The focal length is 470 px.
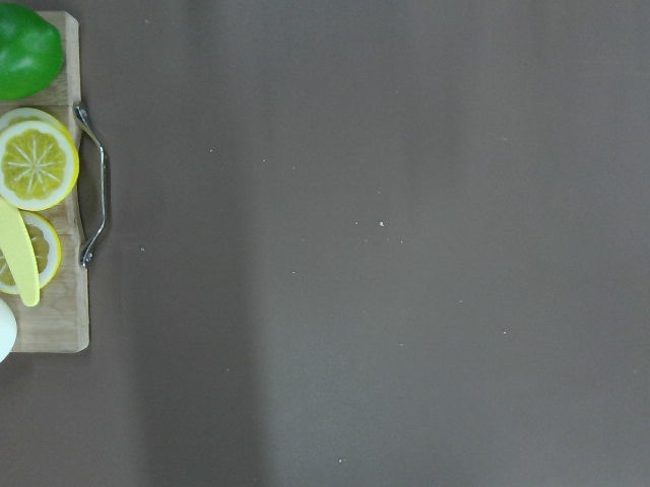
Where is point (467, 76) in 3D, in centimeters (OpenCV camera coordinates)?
(10.3, -12.1, 34.3)

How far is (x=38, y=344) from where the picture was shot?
1.101ft

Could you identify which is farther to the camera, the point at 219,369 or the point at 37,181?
the point at 219,369

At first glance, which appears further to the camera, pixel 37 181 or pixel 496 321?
pixel 496 321

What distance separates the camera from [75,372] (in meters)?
0.354

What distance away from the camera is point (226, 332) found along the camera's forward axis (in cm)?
35.3

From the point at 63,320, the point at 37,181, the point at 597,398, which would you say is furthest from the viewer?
the point at 597,398

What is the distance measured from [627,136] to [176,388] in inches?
15.19

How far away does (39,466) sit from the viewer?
0.359 metres

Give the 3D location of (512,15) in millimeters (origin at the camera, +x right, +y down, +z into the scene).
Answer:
(135, -164, 340)

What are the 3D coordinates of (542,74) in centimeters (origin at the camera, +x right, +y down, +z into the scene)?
(15.8, -12.3, 34.3)

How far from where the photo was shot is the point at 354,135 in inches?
13.57

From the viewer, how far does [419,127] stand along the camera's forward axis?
0.345 metres

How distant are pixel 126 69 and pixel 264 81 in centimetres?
10.0

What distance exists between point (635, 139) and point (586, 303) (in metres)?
0.127

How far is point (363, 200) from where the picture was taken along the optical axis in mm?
348

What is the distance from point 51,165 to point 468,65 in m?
0.298

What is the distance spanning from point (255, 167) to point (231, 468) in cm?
23.0

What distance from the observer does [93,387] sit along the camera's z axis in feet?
1.165

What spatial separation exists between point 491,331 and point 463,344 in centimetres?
2.3

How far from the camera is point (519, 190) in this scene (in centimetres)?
34.8

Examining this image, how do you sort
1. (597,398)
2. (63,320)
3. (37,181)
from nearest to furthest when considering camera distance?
(37,181), (63,320), (597,398)
